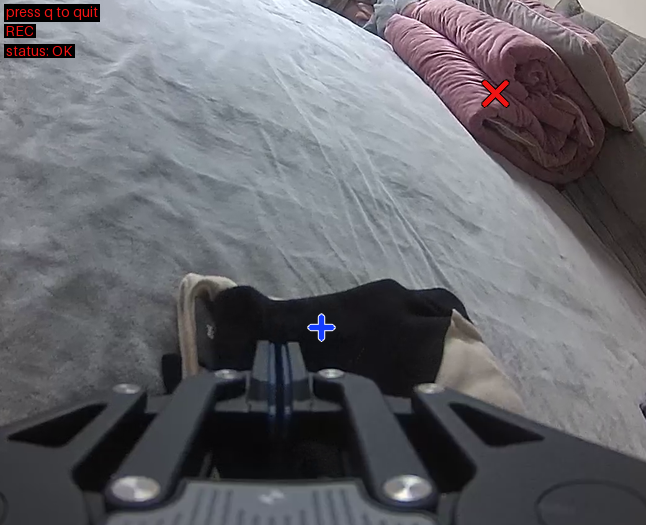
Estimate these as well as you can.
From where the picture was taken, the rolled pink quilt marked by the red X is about 1.057m away.
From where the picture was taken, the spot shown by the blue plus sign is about 0.199m away.
